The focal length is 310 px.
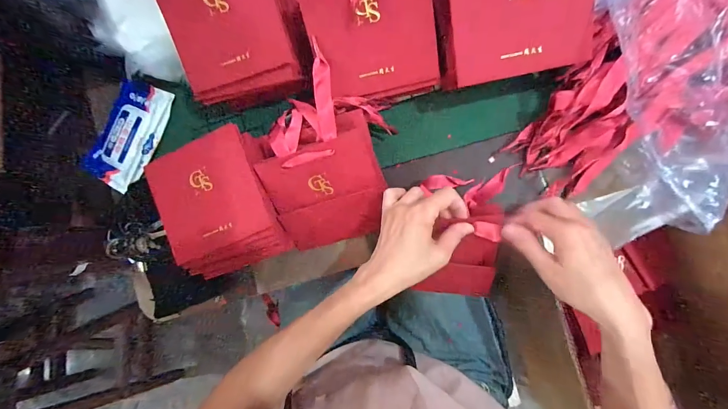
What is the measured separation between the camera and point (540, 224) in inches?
12.52

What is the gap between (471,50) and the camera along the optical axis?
338mm

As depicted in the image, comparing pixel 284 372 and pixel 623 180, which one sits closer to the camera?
pixel 284 372

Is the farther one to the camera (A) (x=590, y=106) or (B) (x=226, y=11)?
(B) (x=226, y=11)

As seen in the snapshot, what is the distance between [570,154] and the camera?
367 millimetres

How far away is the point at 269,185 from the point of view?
1.273ft

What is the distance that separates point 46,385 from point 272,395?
85.2 centimetres

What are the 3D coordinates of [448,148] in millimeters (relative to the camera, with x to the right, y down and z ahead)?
(112, -75, 412)

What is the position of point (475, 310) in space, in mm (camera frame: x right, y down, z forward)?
(163, 154, 449)

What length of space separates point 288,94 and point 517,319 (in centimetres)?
77.5

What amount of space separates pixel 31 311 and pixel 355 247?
0.799 meters

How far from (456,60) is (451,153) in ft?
0.377

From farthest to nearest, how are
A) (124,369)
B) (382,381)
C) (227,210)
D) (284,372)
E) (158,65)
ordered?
(124,369), (158,65), (227,210), (382,381), (284,372)

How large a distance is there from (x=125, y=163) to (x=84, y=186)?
0.415 ft

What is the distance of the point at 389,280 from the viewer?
314 millimetres

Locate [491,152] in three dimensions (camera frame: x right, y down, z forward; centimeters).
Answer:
(16.6, -6.8, 40.1)

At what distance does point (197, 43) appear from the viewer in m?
0.374

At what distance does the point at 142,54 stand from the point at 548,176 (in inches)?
21.85

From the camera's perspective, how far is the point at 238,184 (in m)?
0.386

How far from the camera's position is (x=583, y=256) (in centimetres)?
28.8

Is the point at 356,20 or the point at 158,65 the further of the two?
the point at 158,65

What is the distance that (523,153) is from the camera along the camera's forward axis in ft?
1.270

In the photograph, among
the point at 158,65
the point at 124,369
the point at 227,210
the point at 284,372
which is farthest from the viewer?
the point at 124,369
